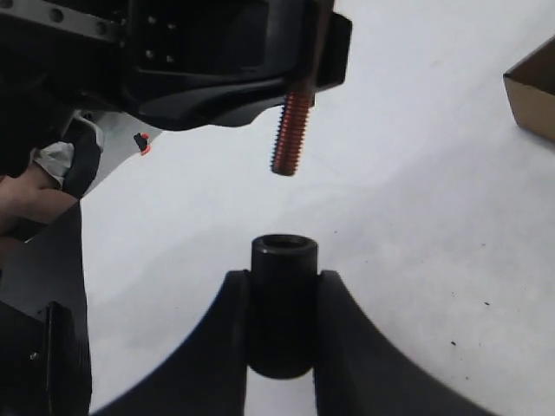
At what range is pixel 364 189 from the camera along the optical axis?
14.77 inches

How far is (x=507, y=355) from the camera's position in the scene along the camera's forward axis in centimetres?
24.0

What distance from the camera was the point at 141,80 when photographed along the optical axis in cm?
14.3

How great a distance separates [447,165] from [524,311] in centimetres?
13.0

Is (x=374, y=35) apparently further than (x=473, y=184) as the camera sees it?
Yes

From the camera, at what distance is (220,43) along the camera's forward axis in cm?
13.3

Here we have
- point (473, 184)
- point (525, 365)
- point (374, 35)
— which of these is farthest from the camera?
point (374, 35)

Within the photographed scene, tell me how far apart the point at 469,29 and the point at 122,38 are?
39.7 cm

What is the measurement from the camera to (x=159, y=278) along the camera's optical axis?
0.450 metres

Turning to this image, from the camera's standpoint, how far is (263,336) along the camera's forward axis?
114 millimetres

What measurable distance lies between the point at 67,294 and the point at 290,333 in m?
0.501

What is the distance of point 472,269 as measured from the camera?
28.0 centimetres

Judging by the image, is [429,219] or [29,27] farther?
[429,219]

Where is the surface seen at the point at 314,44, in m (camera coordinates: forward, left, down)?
(0.119, -0.010, -0.041)

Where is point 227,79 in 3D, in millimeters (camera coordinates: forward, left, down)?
(132, 16, -34)

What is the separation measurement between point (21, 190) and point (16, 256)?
945mm

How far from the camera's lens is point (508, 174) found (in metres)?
0.309

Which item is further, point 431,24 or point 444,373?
point 431,24

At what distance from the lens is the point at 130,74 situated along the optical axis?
143 mm

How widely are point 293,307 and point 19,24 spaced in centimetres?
12.6

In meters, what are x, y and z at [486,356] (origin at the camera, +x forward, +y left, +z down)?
(0.245, -0.119, 0.096)

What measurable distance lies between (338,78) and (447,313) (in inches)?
7.85

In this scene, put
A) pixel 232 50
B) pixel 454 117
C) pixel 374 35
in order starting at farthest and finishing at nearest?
pixel 374 35, pixel 454 117, pixel 232 50
